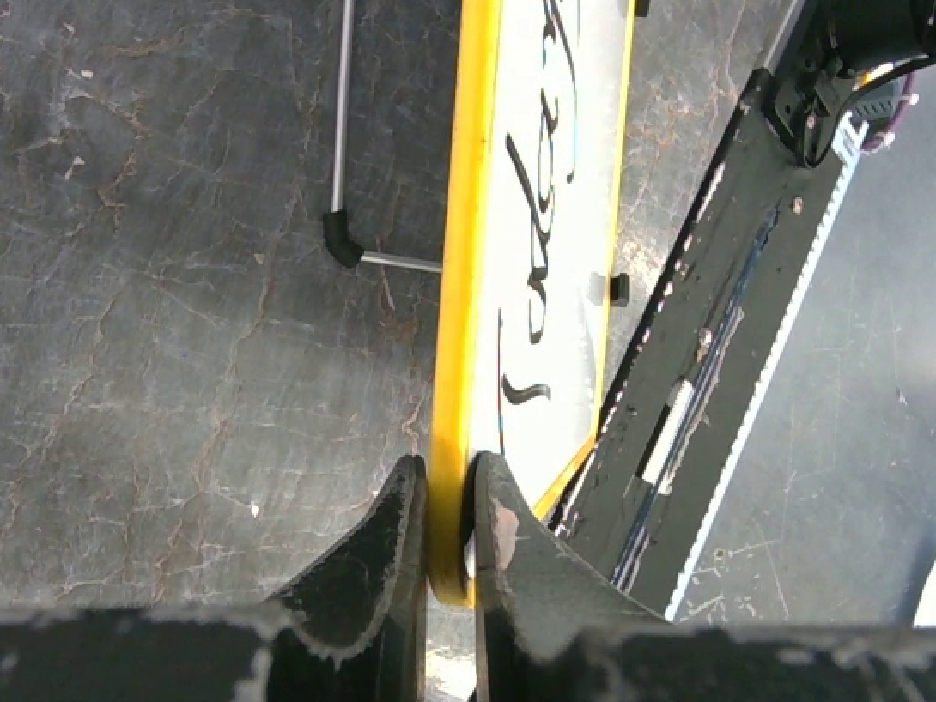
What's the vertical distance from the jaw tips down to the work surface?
18.1cm.

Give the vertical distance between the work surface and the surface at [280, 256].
0.0cm.

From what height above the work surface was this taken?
30.3cm.

